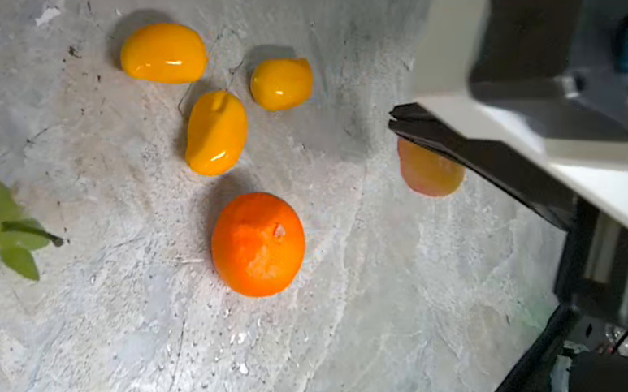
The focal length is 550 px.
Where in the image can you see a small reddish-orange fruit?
[428, 166]

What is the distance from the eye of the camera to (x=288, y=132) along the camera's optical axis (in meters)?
0.287

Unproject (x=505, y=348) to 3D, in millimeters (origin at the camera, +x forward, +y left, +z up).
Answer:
(416, -129, -95)

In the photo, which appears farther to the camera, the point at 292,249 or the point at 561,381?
the point at 561,381

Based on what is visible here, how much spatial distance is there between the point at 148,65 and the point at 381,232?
0.174 m

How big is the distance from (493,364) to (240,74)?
0.261 m

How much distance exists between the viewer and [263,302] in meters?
0.269

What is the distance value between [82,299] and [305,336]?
0.118m

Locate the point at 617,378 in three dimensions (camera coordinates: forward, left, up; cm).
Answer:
(41.9, -20.1, -11.1)

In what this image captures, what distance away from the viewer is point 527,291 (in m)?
0.447

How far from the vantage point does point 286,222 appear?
0.798 ft

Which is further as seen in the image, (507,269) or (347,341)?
(507,269)

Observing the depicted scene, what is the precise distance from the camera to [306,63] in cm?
27.7

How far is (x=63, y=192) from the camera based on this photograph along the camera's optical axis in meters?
0.204

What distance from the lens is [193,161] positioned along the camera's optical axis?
233mm

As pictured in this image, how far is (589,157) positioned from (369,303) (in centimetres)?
20.0

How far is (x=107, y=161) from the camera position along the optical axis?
0.712ft

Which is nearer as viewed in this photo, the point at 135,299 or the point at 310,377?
the point at 135,299
